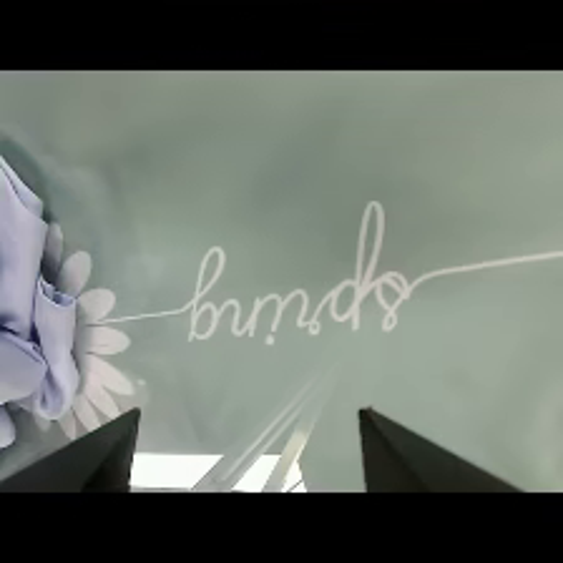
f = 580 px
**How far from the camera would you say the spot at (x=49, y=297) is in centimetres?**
26.9 cm.

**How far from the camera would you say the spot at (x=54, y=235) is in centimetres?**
27.3 cm.

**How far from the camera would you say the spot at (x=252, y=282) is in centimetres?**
23.1 cm.

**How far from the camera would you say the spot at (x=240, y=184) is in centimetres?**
21.8 cm.

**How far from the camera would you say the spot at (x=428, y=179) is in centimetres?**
18.6 cm.

